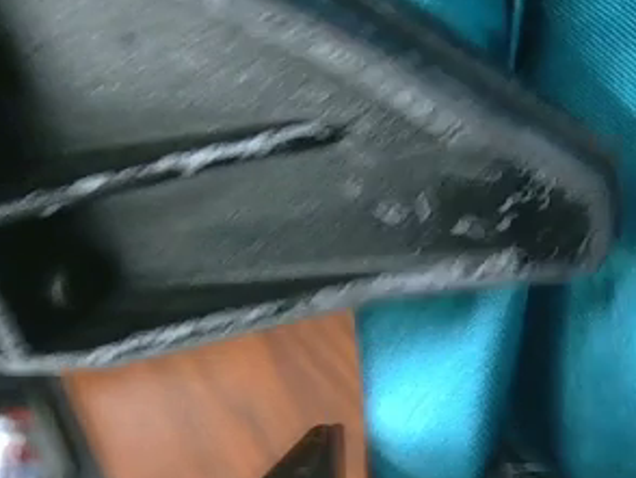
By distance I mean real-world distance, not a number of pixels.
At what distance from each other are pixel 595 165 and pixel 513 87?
0.014 meters

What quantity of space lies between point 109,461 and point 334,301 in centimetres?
31.3

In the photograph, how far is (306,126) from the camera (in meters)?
0.102

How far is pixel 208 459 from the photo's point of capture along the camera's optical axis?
0.276m

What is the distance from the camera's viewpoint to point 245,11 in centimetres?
9.6

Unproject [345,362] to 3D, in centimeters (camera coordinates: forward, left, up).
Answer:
(18.8, -0.6, -2.7)

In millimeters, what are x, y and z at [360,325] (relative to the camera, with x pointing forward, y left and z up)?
(129, -6, -13)

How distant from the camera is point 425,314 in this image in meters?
0.121

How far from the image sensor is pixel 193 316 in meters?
0.116

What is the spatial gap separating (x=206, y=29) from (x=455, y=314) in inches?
1.95

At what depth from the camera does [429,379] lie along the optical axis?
12.0 centimetres

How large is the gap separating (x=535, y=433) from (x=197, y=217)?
2.39 inches

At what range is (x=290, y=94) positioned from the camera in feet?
0.332

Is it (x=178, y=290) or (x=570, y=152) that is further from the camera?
(x=178, y=290)

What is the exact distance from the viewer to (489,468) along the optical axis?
0.389 feet

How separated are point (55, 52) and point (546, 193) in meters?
0.061

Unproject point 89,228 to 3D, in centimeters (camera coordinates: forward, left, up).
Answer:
(12.1, 3.1, 0.1)

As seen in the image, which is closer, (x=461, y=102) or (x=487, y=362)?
(x=461, y=102)

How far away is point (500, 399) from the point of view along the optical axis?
11.9 cm

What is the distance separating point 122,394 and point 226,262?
9.87 inches
